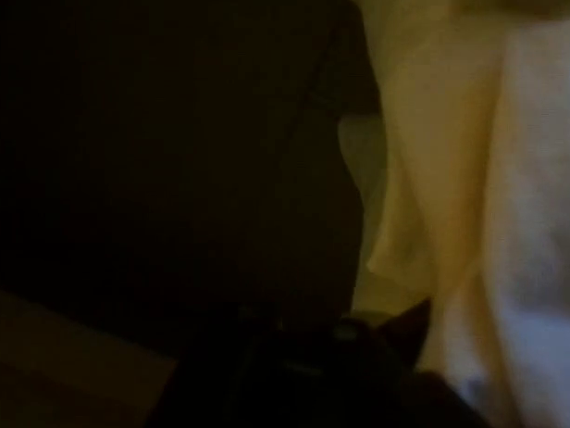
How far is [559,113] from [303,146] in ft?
0.803

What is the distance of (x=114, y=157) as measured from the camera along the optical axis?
1.261 ft

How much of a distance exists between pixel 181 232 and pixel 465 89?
0.286 metres

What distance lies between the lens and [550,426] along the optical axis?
0.107 metres

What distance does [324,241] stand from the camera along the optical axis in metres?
0.379

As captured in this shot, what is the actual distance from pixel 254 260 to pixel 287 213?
3.8 centimetres

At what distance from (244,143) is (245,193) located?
3.0cm

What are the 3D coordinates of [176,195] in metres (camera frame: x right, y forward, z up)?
(-0.059, 0.386, 0.010)

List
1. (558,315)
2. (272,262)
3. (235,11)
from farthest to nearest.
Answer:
(272,262), (235,11), (558,315)

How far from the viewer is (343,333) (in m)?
0.120

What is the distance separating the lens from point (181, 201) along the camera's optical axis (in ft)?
1.272

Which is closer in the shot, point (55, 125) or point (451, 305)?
point (451, 305)

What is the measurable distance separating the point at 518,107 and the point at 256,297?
0.304 meters

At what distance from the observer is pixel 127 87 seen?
0.363 metres

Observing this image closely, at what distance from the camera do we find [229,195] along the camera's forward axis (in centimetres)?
37.9

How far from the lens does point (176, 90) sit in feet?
1.172

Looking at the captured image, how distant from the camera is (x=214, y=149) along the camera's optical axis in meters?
0.368

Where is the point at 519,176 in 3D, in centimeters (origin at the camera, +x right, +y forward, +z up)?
(4.1, 11.4, 0.7)

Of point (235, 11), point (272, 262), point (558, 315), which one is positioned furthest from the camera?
point (272, 262)

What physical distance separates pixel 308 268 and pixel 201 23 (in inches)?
5.69

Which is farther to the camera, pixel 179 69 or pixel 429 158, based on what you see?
pixel 179 69

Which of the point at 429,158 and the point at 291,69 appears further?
the point at 291,69

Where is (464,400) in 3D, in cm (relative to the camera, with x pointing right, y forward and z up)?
(2.5, 9.4, -2.6)
